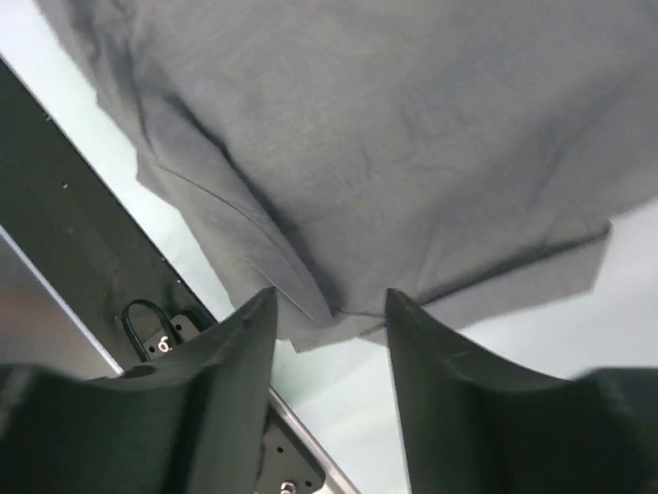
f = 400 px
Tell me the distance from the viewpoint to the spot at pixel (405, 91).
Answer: Close to 25.5 cm.
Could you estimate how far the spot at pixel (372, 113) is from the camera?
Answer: 26.2 cm from the camera.
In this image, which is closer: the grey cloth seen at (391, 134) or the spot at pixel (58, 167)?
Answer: The closer one is the grey cloth seen at (391, 134).
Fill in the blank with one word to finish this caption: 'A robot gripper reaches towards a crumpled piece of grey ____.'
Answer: fabric
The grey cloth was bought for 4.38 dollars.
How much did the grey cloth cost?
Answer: 4.38 dollars
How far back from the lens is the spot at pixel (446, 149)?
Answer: I'd say 25.5 cm.
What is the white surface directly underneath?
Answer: the grey cloth
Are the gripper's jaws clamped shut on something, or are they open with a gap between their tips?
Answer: open with a gap
